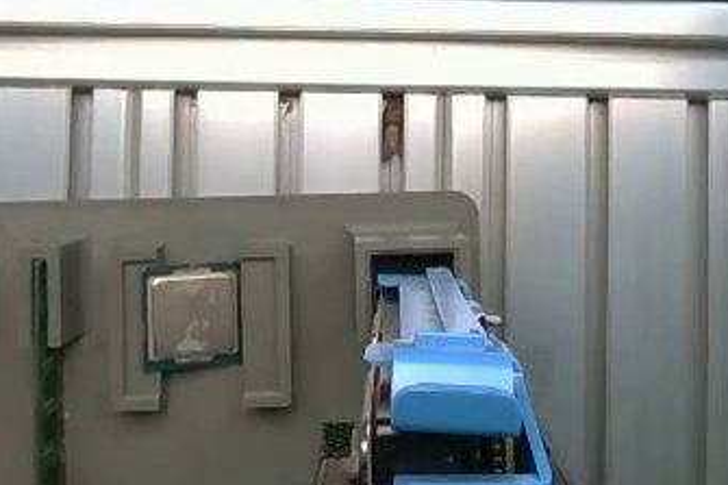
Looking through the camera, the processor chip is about 12.3in away.
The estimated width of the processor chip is 1.3in.
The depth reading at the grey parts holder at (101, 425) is 12.5in.
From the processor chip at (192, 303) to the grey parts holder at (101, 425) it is 2.3in.
